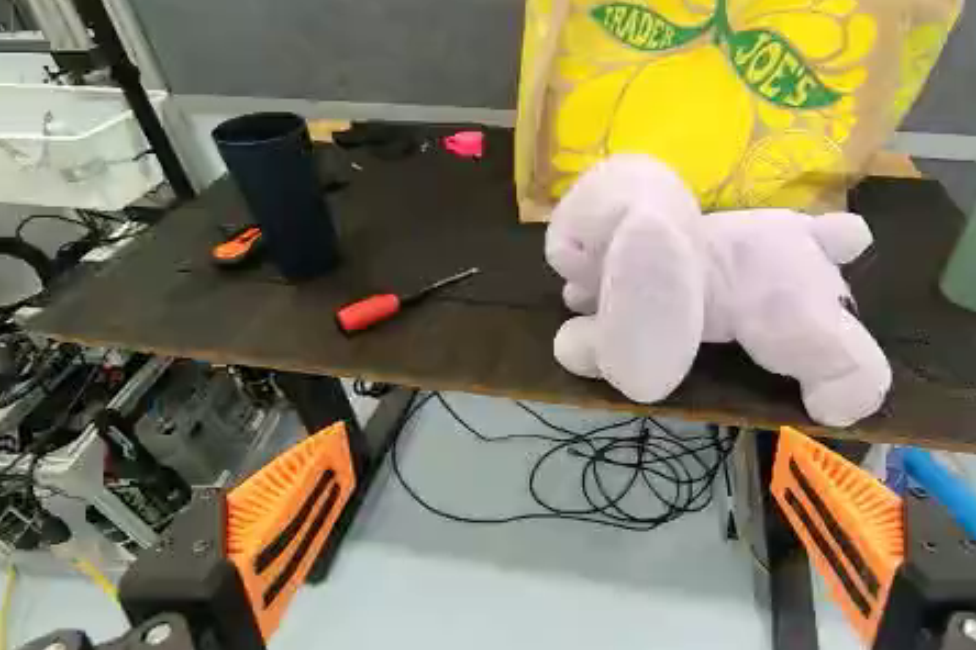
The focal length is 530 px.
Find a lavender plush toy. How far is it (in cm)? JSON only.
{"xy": [662, 277], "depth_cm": 38.0}
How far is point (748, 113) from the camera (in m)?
0.62
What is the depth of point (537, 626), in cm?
85.6
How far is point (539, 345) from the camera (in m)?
0.53
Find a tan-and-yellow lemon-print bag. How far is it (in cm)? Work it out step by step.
Pixel: (759, 69)
Edge pixels: (522, 58), (916, 98)
Size in the image = sqrt((916 - 522)^2 + (98 - 58)^2) = 396 px
Physical size: about 45.0 cm
Distance from the camera = focal length * physical size / size in the image = 530 * 45.0 / 396 = 60.2 cm
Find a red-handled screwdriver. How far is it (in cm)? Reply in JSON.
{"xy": [374, 310], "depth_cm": 53.9}
